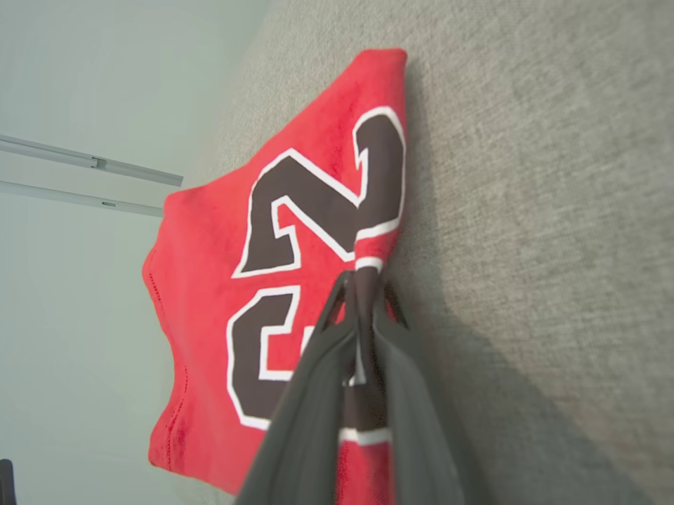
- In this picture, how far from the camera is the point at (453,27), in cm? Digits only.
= 11.7
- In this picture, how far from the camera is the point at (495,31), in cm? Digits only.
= 10.3
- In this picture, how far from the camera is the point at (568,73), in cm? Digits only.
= 8.2
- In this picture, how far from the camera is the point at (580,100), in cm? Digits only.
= 7.9
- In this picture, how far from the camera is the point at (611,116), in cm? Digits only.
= 7.3
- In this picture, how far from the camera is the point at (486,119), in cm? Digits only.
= 10.1
